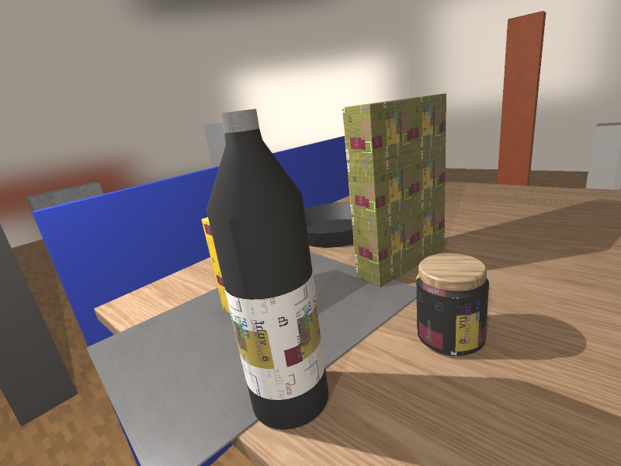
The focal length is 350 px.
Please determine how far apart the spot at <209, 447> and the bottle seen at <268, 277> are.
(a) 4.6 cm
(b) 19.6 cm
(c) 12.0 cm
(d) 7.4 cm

b

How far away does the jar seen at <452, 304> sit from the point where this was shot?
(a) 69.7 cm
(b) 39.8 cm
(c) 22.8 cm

b

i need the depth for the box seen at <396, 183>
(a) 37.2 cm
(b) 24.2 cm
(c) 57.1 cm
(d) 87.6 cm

c

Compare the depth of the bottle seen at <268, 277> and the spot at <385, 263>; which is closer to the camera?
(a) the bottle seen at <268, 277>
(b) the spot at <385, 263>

a

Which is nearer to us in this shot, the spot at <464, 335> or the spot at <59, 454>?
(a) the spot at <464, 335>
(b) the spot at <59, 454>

a

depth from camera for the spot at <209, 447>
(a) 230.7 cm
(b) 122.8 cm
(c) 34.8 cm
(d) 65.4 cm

c

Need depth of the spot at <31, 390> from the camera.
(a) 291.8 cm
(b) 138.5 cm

b

